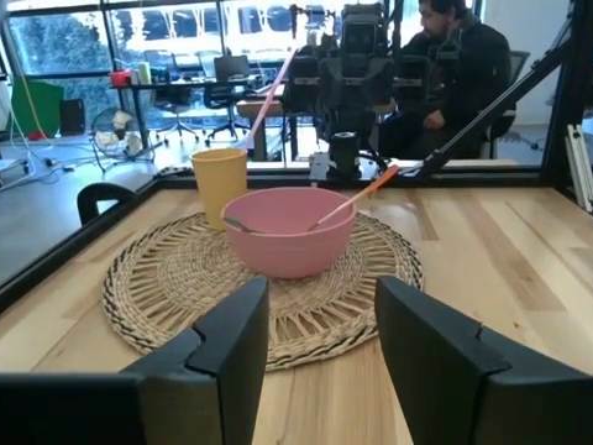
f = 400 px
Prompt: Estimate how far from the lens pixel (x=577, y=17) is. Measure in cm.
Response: Its depth is about 61.0 cm.

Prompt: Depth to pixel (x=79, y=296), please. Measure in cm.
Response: It's roughly 45.2 cm from the lens.

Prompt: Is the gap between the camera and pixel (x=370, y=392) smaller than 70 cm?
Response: Yes

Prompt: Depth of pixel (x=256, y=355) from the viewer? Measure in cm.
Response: It's about 8.4 cm away.

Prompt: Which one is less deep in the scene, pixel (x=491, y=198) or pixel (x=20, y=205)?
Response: Should be pixel (x=491, y=198).

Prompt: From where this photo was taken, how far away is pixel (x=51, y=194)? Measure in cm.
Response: I'd say 360.4 cm.

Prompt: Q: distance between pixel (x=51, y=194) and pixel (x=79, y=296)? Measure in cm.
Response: That's roughly 374.9 cm.

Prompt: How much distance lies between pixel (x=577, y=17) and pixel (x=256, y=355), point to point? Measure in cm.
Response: About 76.0 cm, straight-line.

